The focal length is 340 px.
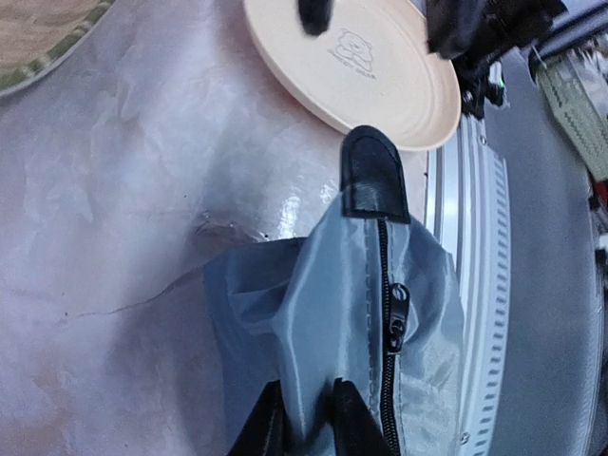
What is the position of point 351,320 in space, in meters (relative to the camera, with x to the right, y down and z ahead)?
(0.014, 0.027, 0.097)

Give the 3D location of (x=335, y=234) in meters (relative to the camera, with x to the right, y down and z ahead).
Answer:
(0.009, 0.002, 0.103)

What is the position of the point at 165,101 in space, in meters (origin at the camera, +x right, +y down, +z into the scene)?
(-0.076, -0.070, 0.164)

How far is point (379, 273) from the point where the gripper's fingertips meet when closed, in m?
0.04

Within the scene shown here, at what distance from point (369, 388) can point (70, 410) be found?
0.431 ft

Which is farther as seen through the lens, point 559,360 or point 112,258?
point 559,360

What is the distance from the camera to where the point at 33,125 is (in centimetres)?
12.5

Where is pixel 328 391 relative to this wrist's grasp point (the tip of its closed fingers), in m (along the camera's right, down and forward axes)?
(0.005, -0.009, -0.014)

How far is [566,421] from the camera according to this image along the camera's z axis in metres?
0.33

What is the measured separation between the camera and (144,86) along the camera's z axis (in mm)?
159

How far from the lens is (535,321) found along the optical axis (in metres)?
0.30

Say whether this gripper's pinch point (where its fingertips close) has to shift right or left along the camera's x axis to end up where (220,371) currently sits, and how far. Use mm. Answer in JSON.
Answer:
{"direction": "left", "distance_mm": 42}

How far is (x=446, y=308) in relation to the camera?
10.8cm

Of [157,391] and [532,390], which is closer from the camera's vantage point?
[157,391]

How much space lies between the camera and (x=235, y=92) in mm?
185

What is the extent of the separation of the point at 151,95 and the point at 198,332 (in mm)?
127

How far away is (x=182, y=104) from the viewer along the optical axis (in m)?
0.17

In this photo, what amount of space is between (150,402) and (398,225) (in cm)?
13.3

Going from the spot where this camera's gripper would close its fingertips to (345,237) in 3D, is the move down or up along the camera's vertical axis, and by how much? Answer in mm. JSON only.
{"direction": "up", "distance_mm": 48}

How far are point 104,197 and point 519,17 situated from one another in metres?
0.37

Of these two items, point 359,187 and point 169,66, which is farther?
point 169,66

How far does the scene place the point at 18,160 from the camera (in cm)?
11.9

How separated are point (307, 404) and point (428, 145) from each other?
0.20 meters

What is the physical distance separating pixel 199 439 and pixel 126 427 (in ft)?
0.12

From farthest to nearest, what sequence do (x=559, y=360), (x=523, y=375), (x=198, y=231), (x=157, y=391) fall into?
(x=559, y=360) > (x=523, y=375) > (x=198, y=231) > (x=157, y=391)

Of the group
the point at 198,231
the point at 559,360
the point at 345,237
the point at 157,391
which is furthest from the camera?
the point at 559,360

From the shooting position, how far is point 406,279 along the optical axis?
11.2 centimetres
